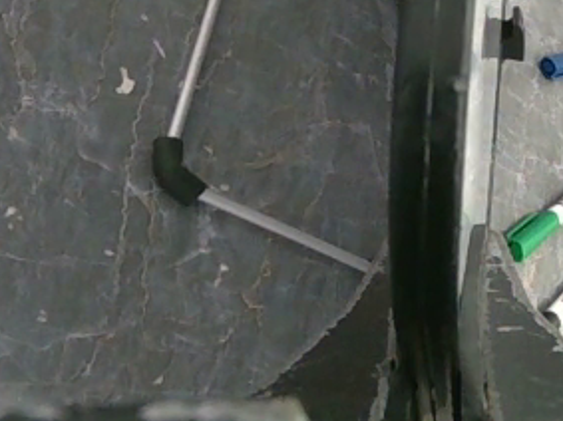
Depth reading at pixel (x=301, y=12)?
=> 38.3 cm.
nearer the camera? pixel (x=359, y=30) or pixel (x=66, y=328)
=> Pixel (x=66, y=328).
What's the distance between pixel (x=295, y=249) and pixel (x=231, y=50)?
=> 8.5 cm.
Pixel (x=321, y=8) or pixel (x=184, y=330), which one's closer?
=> Pixel (x=184, y=330).
